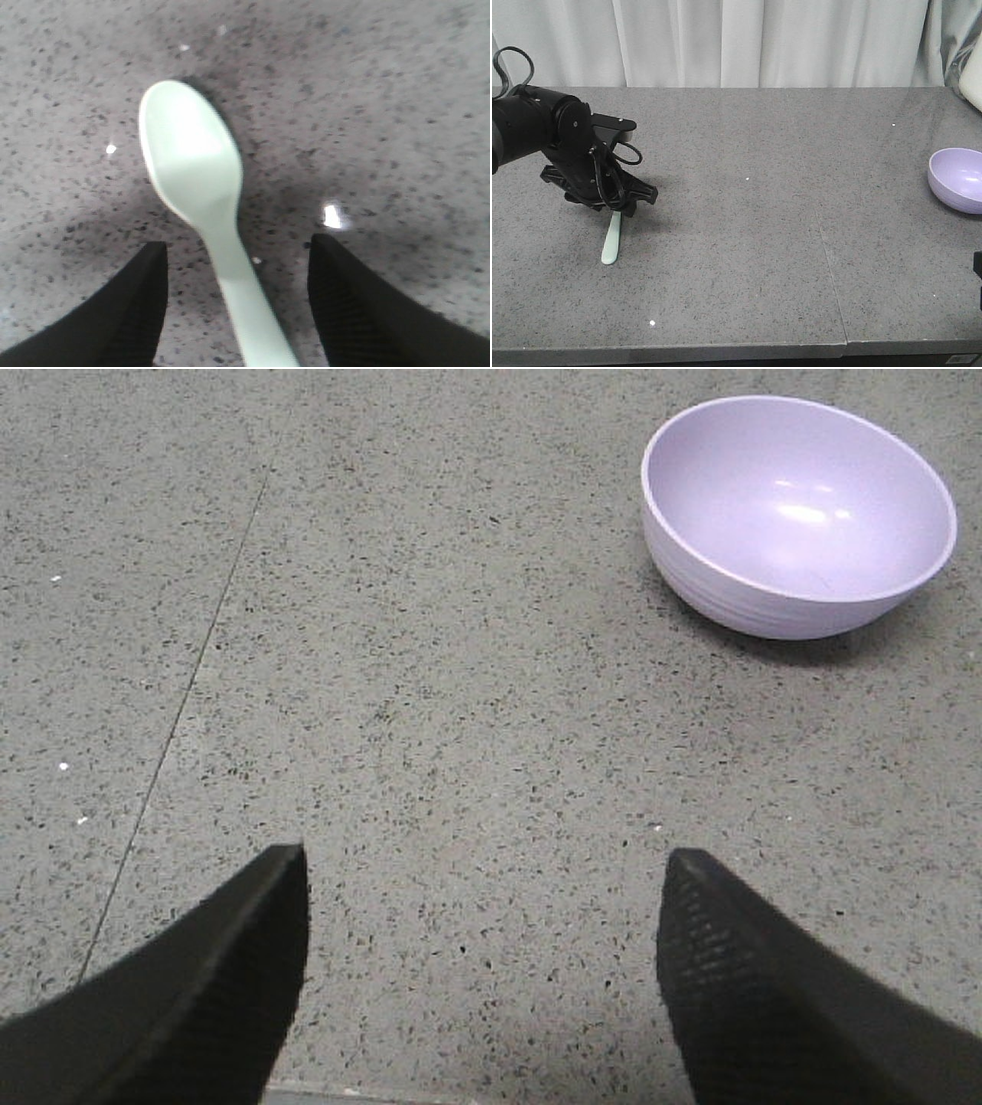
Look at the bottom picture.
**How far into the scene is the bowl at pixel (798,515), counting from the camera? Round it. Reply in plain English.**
Looks like 0.38 m.

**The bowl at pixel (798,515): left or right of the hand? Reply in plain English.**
Hmm, right.

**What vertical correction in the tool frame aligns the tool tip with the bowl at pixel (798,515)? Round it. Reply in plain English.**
A correction of 0.03 m up.

